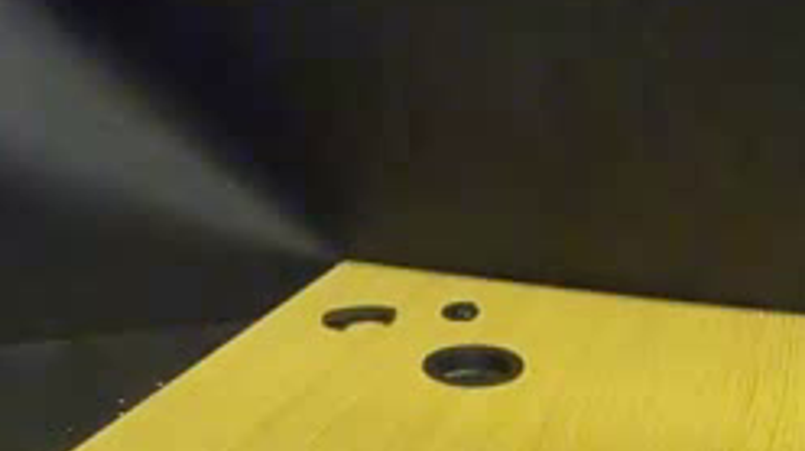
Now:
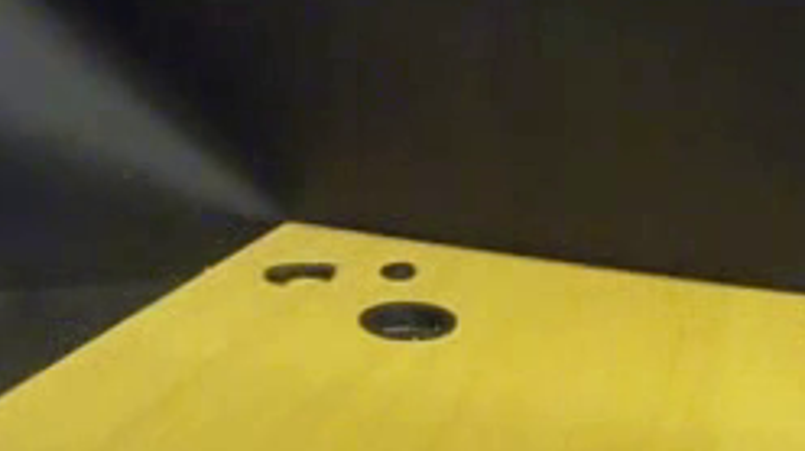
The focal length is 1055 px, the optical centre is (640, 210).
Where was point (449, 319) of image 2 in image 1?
[516, 362]
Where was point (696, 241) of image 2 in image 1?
[767, 272]
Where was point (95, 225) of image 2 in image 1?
[147, 272]
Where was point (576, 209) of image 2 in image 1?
[643, 242]
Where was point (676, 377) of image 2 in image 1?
[752, 417]
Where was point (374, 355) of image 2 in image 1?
[441, 401]
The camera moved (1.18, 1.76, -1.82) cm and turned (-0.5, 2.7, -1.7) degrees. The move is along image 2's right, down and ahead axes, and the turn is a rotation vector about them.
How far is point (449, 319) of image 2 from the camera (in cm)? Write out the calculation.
Match in image 1: (516, 362)
Lens distortion: too large to triangulate
Depth ≈ 62.5 cm
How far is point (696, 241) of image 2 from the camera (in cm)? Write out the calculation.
Match in image 1: (767, 272)
Lens distortion: too large to triangulate
Depth ≈ 68.9 cm
